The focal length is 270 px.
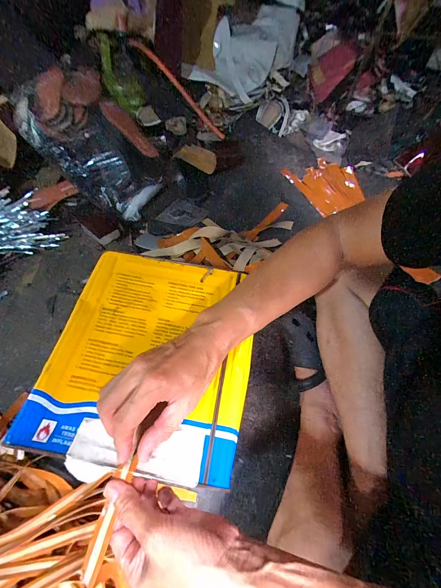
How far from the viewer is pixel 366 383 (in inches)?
16.67

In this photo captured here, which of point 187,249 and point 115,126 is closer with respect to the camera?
point 187,249

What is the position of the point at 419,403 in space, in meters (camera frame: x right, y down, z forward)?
(0.288, 0.159, 0.392)

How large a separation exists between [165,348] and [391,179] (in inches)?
36.48

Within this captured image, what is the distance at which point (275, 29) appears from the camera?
39.79 inches

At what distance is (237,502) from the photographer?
0.417 metres

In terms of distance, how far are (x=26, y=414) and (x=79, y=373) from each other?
6.0cm

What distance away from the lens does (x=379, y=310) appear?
1.386 feet

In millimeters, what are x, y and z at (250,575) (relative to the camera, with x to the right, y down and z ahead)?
(23, 216, 207)

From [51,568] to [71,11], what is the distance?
1400 mm

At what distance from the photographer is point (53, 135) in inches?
31.34

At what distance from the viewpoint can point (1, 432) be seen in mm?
486

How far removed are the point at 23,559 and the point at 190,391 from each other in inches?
13.10

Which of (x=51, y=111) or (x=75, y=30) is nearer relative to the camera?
(x=51, y=111)

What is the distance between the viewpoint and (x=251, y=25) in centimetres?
103.6

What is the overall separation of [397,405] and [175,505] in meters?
0.338

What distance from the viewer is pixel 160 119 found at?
1.003 metres

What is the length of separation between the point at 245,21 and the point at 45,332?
4.214 ft

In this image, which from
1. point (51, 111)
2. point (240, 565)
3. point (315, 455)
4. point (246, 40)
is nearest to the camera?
point (240, 565)

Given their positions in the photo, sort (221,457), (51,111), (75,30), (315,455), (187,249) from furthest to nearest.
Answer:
(75,30) > (51,111) > (187,249) > (315,455) > (221,457)

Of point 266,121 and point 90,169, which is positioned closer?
point 90,169

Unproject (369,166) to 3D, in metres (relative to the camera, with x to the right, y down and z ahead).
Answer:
(0.472, -0.404, 0.855)

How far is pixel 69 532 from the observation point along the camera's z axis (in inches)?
14.50
